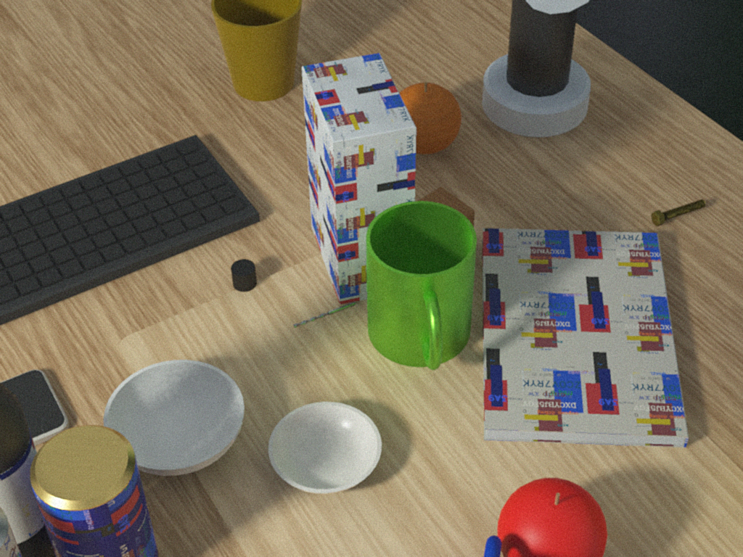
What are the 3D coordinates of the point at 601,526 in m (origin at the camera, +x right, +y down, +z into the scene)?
(0.152, 0.164, 0.840)

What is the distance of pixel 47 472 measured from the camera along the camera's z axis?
79.2 cm

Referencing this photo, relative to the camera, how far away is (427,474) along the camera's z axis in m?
0.936

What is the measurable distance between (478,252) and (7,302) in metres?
0.400

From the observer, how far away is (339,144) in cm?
93.7

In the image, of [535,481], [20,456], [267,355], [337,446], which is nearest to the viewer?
[20,456]

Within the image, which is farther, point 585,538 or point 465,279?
point 465,279

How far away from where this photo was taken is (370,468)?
916mm

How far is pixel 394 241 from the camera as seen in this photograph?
1.016 m

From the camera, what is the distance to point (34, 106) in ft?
4.115

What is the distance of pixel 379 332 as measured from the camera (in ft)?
3.291

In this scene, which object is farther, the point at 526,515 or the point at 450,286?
the point at 450,286

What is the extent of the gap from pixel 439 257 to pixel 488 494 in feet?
0.681

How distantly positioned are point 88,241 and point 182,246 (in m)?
0.081

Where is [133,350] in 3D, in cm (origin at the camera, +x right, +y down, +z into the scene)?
(-19.3, 5.8, 102.5)

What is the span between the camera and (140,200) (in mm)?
1133

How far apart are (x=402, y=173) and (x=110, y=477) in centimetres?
33.3
